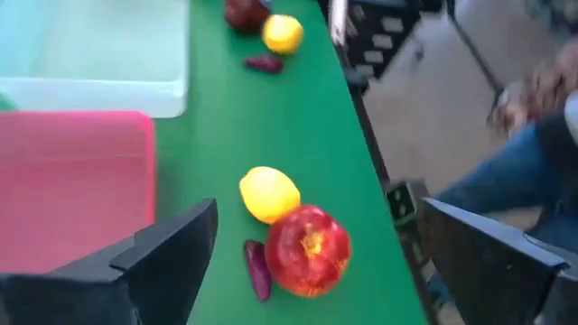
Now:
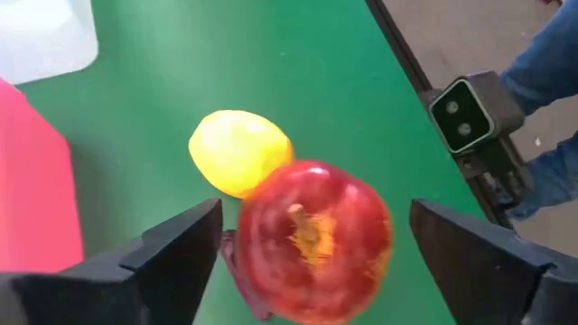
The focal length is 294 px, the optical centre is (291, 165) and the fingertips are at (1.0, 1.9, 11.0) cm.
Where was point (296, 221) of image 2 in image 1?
[307, 232]
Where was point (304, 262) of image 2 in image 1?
[306, 255]
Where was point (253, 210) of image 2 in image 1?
[282, 225]
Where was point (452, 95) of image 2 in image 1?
[398, 189]
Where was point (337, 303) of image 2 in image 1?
[317, 280]
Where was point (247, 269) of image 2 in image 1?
[274, 253]
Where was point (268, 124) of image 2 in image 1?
[288, 180]
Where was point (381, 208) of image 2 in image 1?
[347, 238]
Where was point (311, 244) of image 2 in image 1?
[309, 247]
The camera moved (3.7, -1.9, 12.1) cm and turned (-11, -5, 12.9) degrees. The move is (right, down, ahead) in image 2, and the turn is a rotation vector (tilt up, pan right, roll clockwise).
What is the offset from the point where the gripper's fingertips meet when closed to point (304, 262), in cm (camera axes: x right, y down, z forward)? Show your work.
In image 1: (306, 255)
Lens distortion: small
Without the rotation = (306, 255) rotated by (11, 5, -12.9) degrees = (344, 189)
Disparity in y = 189 - 262 = -73 px
Pixels from centre = 189 - 165 = 24 px
Depth = (focal length · move down - pixels from centre · move ahead) / disparity = (294 · (-1.9) - 24 · 12.1) / (-73) = (-558.6 - 290.4) / (-73) = -849 / (-73) = 11.6 cm
Right of the camera = (x - centre x) · depth / focal length = (304 - 291) · 11.6 / 294 = 0.5 cm
Down from the camera = (y - centre y) · depth / focal length = (262 - 165) · 11.6 / 294 = 3.8 cm
Offset = (right, down, depth) - fingertips = (0.5, 3.8, 11.6) - (1.0, 1.9, 11.0) = (-0.5, 1.9, 0.6) cm
Between the fingers? no
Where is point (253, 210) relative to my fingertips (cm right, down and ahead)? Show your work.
In image 1: (282, 225)
Lens distortion: small
Without the rotation = (282, 225) rotated by (11, 5, -12.9) degrees = (315, 166)
Disparity in x = 315 - 253 = 62 px
Pixels from centre = 315 - 291 = 24 px
Depth = (focal length · move right - pixels from centre · move ahead) / disparity = (294 · 3.7 - 24 · 12.1) / 62 = (1087.8 - 290.4) / 62 = 797.4 / 62 = 12.9 cm
Right of the camera = (x - centre x) · depth / focal length = (253 - 291) · 12.9 / 294 = -1.7 cm
Down from the camera = (y - centre y) · depth / focal length = (210 - 165) · 12.9 / 294 = 2.0 cm
Offset = (right, down, depth) - fingertips = (-1.7, 2.0, 12.9) - (1.0, 1.9, 11.0) = (-2.7, 0.1, 1.9) cm
Between the fingers? no
